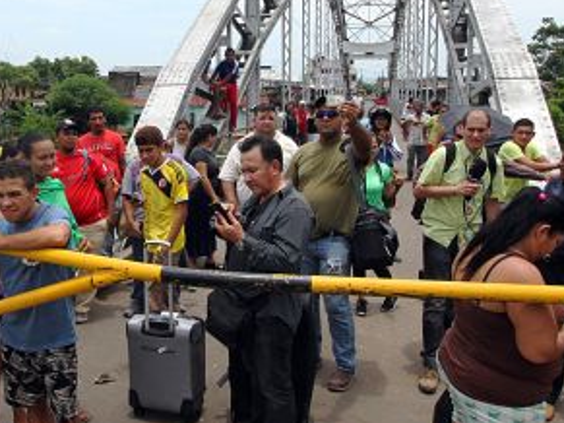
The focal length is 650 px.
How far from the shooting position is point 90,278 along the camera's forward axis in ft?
6.76

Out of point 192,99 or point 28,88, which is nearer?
point 192,99

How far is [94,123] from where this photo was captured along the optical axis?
5.15m

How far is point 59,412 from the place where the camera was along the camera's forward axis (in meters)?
2.43

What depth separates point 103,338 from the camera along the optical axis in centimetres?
427

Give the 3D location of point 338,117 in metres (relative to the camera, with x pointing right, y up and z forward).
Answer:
(0.31, 0.55, 3.77)

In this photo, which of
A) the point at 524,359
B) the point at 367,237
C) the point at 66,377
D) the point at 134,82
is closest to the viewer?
the point at 524,359

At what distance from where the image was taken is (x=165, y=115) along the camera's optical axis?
9018 mm

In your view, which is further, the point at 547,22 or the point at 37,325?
the point at 547,22

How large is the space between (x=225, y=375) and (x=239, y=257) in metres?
1.13

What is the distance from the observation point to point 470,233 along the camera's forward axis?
385 centimetres

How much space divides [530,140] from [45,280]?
4073 millimetres

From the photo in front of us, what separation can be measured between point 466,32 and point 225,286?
1447 cm

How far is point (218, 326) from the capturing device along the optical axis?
2831 millimetres

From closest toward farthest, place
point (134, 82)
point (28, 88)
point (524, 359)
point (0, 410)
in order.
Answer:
point (524, 359) → point (0, 410) → point (28, 88) → point (134, 82)

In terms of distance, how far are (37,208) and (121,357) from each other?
1.86 meters

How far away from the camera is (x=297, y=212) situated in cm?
284

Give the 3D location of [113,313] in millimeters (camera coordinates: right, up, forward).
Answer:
(-1257, -746, 4714)

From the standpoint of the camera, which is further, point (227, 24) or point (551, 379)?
point (227, 24)

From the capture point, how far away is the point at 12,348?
7.96ft

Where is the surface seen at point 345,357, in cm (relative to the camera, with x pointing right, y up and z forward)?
(34, -81, 372)

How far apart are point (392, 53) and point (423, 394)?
46602 mm

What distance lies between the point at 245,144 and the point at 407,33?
38.2 metres
